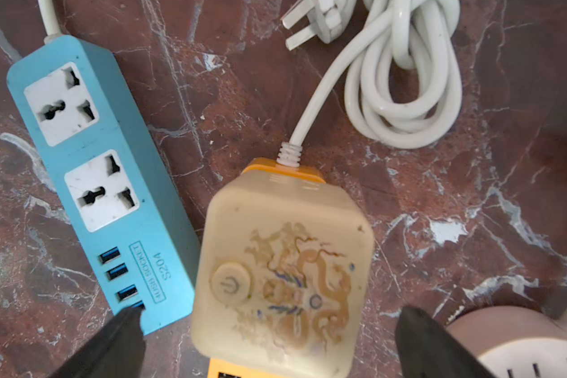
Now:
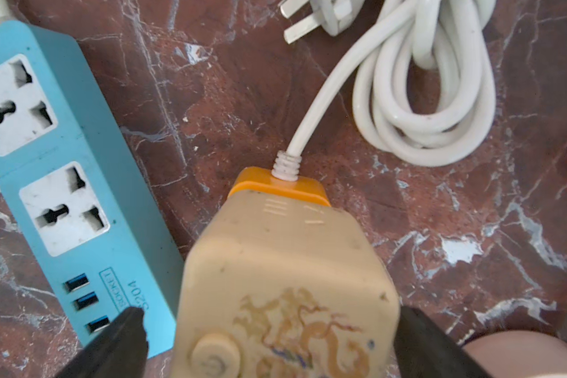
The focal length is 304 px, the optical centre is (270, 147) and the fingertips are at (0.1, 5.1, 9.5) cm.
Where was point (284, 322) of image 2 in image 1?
[284, 250]
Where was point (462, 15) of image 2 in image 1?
[431, 22]
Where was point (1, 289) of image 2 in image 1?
[39, 270]
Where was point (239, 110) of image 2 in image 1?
[248, 109]
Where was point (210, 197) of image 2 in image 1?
[223, 185]
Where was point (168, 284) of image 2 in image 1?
[187, 256]
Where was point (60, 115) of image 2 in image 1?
[101, 111]
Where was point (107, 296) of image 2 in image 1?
[135, 267]
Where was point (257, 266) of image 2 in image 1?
[265, 206]
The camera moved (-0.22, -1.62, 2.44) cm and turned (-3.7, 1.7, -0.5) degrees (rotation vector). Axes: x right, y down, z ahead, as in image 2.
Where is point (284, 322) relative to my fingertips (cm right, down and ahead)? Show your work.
In image 1: (284, 250)
Lens distortion: small
With the camera's turn undone = (284, 250) rotated by (3.7, -1.7, 0.5) degrees = (274, 229)
Disparity in y = 229 − 322 = -93 px
Pixels from centre = 229 − 147 = 82 px
Depth = (focal length × move down − pixels from centre × move ahead) ÷ disparity = (304 × (-1.62) − 82 × 2.44) ÷ (-93) = (-492.48 − 200.08) ÷ (-93) = -692.56 ÷ (-93) = 7.4 cm
Right of the camera ≈ 0.4 cm
Down from the camera ≈ 4.0 cm
From the fingertips = (right, down, depth) − fingertips = (0.4, 4.0, 7.4) − (0.1, 5.1, 9.5) = (0.3, -1.1, -2.1) cm
Would closing now pinch that exact spot? no
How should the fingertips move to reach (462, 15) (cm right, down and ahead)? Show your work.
In image 1: (431, 22)
Lens distortion: small
With the camera's turn undone = (431, 22) rotated by (3.7, -1.7, 0.5) degrees = (425, 2)
Disparity in x = 425 − 462 = -37 px
Pixels from centre = 425 − 270 = 155 px
Depth = (focal length × move right − pixels from centre × move ahead) ÷ disparity = (304 × (-0.22) − 155 × 2.44) ÷ (-37) = (-66.88 − 378.2) ÷ (-37) = -445.08 ÷ (-37) = 12.0 cm
Right of the camera ≈ 7.6 cm
Down from the camera ≈ -4.8 cm
From the fingertips = (right, down, depth) − fingertips = (7.6, -4.8, 12.0) − (0.1, 5.1, 9.5) = (7.5, -9.9, 2.5) cm
Would closing now pinch that exact spot? no
